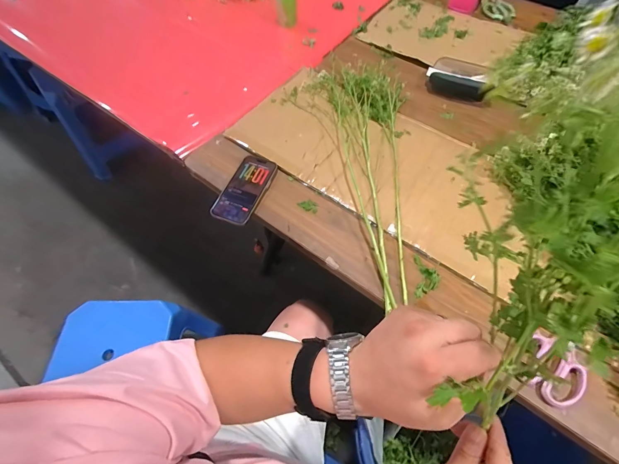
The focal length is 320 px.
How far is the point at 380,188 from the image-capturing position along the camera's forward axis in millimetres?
653

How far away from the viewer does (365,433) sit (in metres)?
0.659

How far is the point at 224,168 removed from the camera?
71.0 centimetres

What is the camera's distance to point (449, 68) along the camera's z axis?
34.10 inches

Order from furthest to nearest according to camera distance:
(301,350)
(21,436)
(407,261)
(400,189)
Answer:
(400,189)
(407,261)
(301,350)
(21,436)

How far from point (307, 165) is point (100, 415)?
1.801ft

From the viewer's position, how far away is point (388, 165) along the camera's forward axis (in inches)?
26.96

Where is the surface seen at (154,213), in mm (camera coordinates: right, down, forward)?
(-670, -81, 1378)

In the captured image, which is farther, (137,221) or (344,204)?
(137,221)

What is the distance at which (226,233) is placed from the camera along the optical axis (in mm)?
1479

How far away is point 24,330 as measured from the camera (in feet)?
4.190

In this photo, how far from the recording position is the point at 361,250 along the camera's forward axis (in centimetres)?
58.8

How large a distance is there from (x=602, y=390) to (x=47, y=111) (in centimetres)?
226.0

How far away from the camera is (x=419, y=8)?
1023 millimetres

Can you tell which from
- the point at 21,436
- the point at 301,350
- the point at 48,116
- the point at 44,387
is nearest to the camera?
the point at 21,436

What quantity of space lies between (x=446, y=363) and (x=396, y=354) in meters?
0.037

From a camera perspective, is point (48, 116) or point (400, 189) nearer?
point (400, 189)

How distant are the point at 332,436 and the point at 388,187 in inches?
35.03

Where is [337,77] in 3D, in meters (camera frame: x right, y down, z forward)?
(0.068, -0.376, 0.776)

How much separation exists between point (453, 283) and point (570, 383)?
0.694 ft

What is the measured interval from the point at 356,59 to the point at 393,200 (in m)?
0.419

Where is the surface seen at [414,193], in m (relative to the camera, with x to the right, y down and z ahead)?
(0.211, -0.077, 0.643)

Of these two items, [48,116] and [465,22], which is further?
[48,116]
